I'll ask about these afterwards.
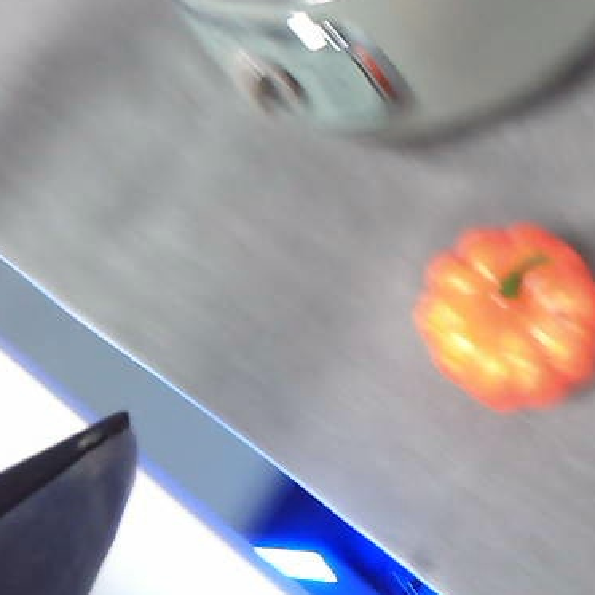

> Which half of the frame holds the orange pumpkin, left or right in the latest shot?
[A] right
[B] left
A
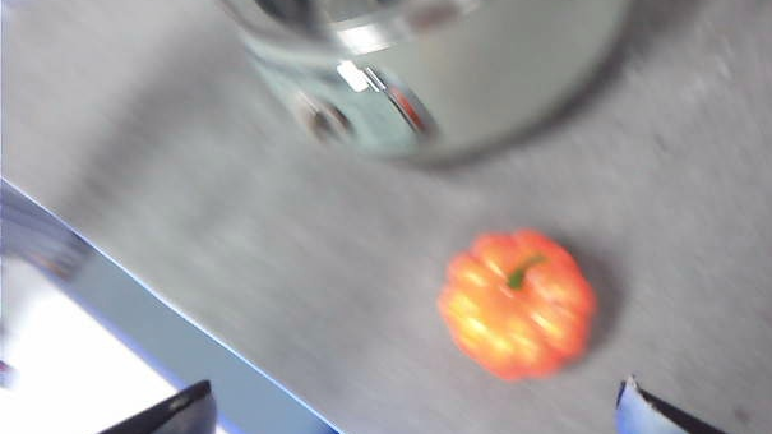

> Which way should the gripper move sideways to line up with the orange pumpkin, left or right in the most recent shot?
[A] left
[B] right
B
